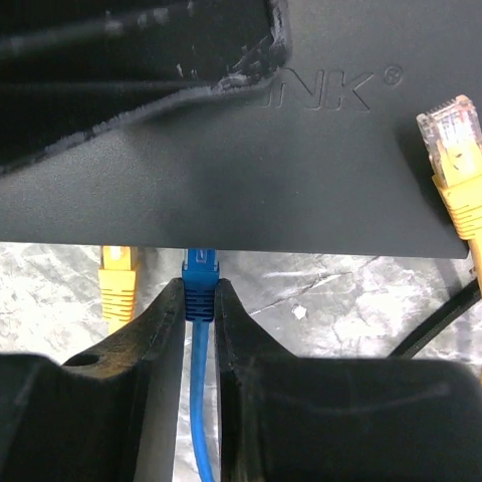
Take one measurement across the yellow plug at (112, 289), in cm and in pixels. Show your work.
True size ≈ 1.2 cm
Opposite edges: (100, 289), (134, 291)
Size in pixels = √((134 - 100)² + (291 - 289)²) = 34 px
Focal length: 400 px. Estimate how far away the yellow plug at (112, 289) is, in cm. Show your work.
Distance from the camera = focal length × true size / size in pixels = 400 × 1.2 / 34 = 14.1 cm
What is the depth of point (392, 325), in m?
0.17
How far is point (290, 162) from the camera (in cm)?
11.5
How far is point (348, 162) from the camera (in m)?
0.11
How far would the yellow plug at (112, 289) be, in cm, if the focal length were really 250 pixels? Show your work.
Distance from the camera = focal length × true size / size in pixels = 250 × 1.2 / 34 = 8.8 cm
